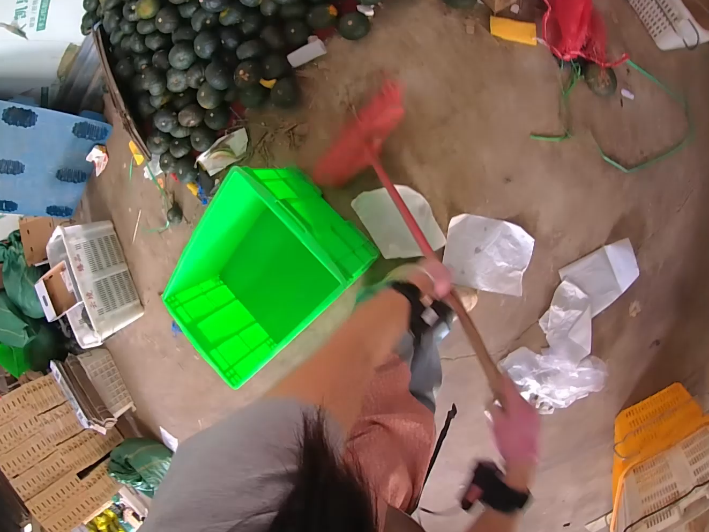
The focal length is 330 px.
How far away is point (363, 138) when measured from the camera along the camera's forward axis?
2.887 feet

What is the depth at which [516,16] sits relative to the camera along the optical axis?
636 mm

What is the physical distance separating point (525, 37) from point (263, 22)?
78.3cm

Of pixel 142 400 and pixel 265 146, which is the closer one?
pixel 265 146

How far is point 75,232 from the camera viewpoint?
1.141 metres

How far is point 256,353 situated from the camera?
1.118 m

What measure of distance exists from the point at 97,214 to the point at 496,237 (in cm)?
202.1

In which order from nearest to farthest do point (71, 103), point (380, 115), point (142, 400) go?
point (380, 115) → point (71, 103) → point (142, 400)

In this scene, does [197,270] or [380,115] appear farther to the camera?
[197,270]

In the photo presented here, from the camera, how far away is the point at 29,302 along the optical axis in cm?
161.6

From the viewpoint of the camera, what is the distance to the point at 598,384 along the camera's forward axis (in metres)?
0.757

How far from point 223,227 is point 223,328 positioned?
393mm

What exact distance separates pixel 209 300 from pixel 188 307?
10.9 cm

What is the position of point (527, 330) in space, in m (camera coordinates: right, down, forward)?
(0.536, 0.200, 0.902)

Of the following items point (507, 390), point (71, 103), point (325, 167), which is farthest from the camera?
point (71, 103)

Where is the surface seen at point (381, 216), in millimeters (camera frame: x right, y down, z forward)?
(78, -141, 928)

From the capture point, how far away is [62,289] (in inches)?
48.98

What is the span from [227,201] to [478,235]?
2.271 feet

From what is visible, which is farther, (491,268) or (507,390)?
(491,268)

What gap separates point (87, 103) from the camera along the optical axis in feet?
3.977

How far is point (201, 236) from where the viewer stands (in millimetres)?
868

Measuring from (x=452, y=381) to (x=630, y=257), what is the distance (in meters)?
0.716

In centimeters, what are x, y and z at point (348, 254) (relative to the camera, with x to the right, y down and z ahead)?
(-1.7, -2.9, 85.6)
